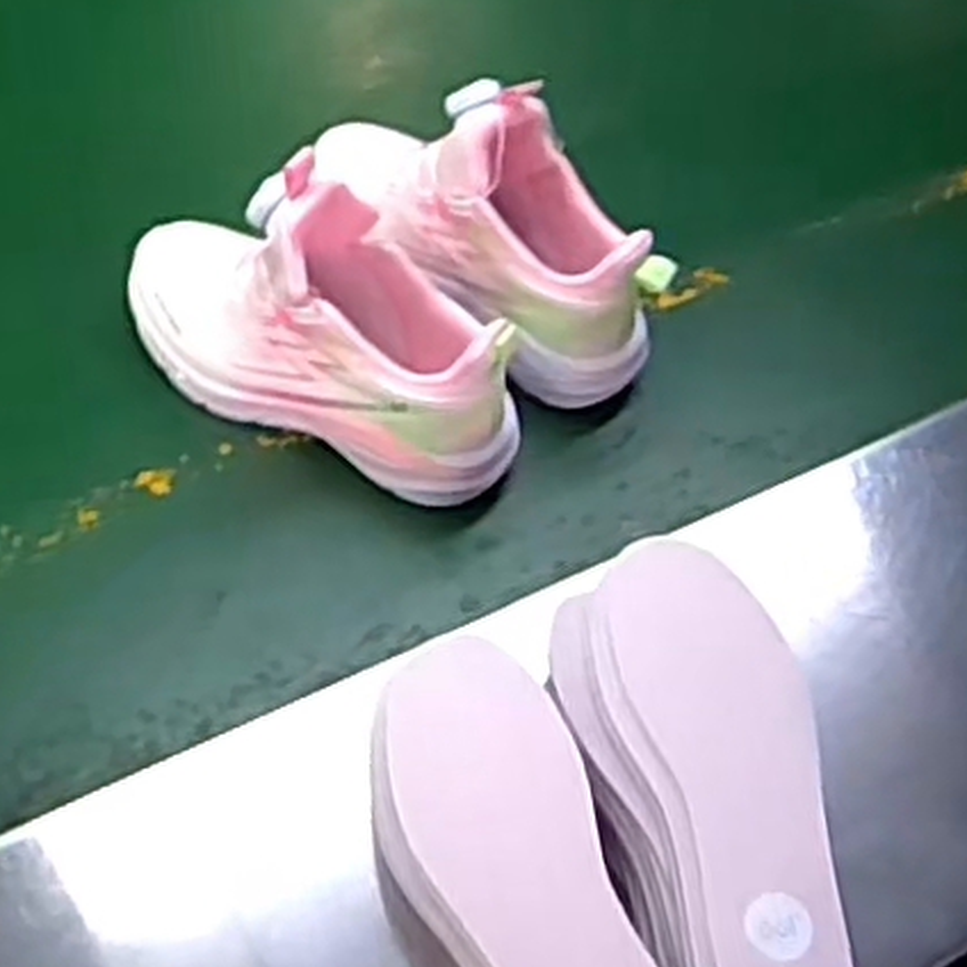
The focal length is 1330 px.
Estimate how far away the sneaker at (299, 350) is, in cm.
67.5
